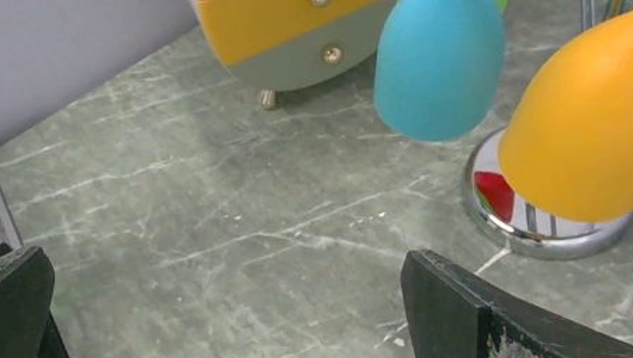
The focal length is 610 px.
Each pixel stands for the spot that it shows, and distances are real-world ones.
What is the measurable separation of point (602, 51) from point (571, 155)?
0.054 meters

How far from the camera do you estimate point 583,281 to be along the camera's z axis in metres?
0.524

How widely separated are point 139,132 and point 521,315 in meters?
0.670

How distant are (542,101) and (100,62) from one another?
2.049ft

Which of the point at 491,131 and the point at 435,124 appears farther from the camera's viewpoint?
the point at 491,131

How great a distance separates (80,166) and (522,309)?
679 millimetres

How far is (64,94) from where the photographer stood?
78.9 cm

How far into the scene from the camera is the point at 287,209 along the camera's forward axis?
615mm

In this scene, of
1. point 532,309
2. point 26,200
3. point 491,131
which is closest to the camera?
point 532,309

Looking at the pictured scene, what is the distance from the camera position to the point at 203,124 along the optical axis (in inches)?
27.87

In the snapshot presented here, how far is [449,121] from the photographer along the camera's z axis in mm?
405

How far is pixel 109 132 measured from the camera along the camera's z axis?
2.388ft

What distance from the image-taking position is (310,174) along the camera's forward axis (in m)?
0.637

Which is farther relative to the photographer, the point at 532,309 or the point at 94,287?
the point at 94,287

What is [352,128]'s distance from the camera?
0.664 m

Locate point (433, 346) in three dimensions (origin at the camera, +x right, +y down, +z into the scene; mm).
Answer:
(23, 34, 127)

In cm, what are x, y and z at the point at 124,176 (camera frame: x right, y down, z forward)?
(-22.1, -0.3, 68.0)

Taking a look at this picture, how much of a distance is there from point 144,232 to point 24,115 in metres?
0.289

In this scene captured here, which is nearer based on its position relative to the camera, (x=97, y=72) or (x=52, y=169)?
(x=52, y=169)

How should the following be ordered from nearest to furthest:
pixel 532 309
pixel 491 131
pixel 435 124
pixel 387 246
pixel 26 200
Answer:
pixel 532 309 → pixel 435 124 → pixel 387 246 → pixel 491 131 → pixel 26 200

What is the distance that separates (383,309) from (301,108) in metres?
0.261

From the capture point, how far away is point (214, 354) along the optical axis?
53.4cm

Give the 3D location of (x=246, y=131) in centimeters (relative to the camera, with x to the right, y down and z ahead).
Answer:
(-8.0, -5.4, 68.9)
